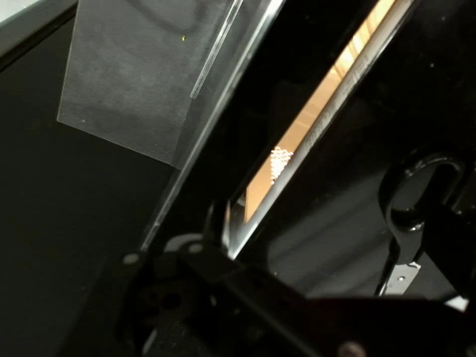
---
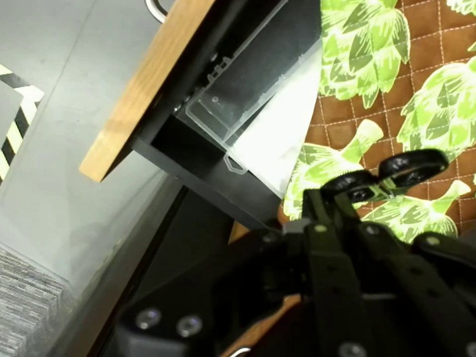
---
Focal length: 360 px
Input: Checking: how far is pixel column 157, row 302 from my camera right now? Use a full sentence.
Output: Pixel column 157, row 302 has a depth from the camera of 9.1 cm.
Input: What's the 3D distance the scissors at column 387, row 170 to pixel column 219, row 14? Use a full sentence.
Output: The Euclidean distance from the scissors at column 387, row 170 to pixel column 219, row 14 measures 15.4 cm.
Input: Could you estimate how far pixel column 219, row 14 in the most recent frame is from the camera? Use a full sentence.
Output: Pixel column 219, row 14 in the most recent frame lies at roughly 23.5 cm from the camera.
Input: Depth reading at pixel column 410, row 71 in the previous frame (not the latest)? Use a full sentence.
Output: The picture puts pixel column 410, row 71 in the previous frame (not the latest) at a depth of 13.6 cm.
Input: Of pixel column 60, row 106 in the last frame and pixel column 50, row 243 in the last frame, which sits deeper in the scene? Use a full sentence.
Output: Between pixel column 60, row 106 in the last frame and pixel column 50, row 243 in the last frame, the more distant from the lens is pixel column 50, row 243 in the last frame.
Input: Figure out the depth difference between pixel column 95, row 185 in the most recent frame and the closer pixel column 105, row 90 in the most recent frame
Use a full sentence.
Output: The camera's distance to pixel column 95, row 185 in the most recent frame is greater than its distance to pixel column 105, row 90 in the most recent frame by 17.7 cm.
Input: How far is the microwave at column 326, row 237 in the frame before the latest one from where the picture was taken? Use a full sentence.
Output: From the lens, the microwave at column 326, row 237 in the frame before the latest one is about 20.1 cm away.
